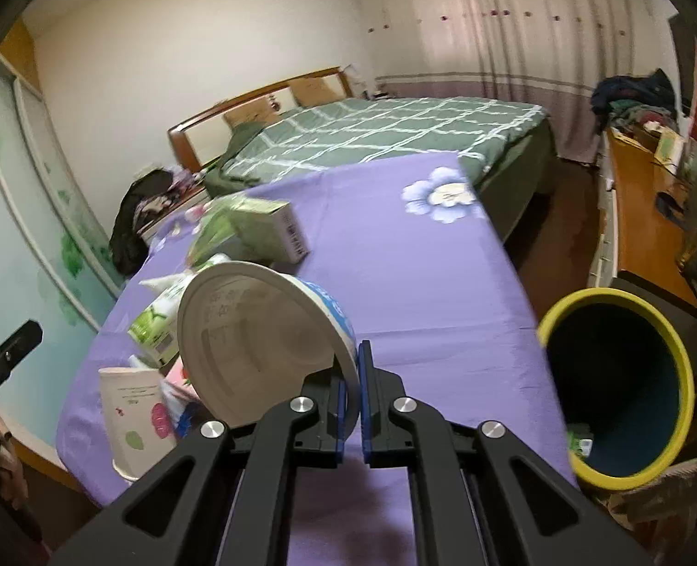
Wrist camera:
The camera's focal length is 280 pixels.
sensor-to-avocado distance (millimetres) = avocado not visible
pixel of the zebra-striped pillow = not in frame
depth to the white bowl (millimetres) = 146
